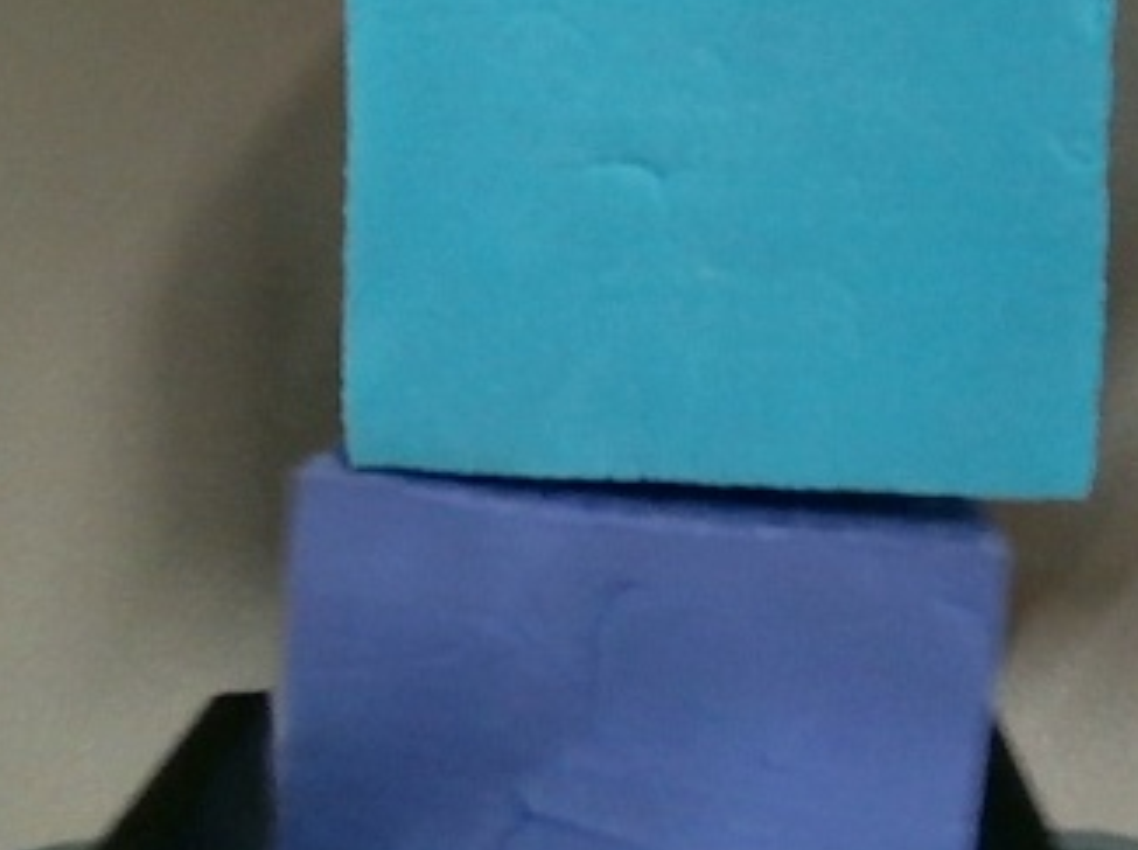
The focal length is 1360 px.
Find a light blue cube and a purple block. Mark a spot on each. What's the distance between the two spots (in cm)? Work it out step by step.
Light blue cube: at (730, 106), depth ≈ 10.4 cm
Purple block: at (628, 771), depth ≈ 10.7 cm
Difference across the image ≈ 5.3 cm
Depth difference = 10.7 − 10.4 = 0.3 cm
Distance = √(difference across the image² + depth difference²) = √(5.3² + 0.3²) = 5.3 cm
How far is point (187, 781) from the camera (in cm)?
13.4
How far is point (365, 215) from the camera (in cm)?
10.6
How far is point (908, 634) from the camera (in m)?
0.105
